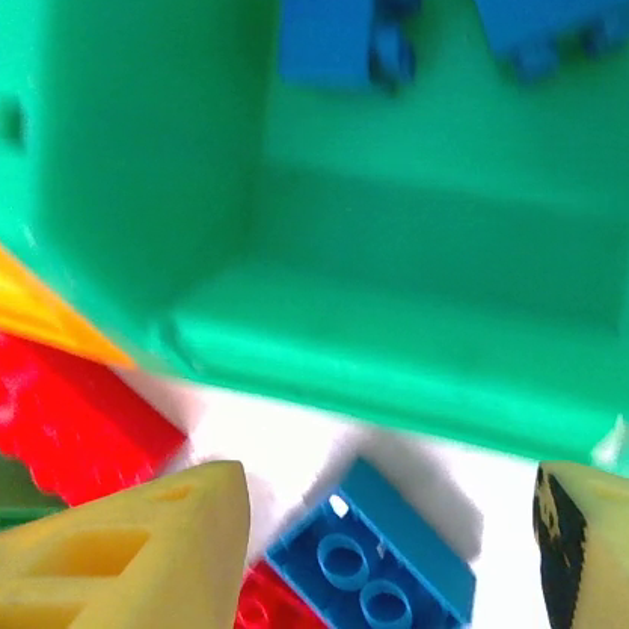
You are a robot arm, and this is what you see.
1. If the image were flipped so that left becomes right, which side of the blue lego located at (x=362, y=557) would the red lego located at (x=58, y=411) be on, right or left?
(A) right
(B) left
A
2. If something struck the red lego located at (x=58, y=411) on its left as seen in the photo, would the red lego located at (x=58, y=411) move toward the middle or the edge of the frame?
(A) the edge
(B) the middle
B
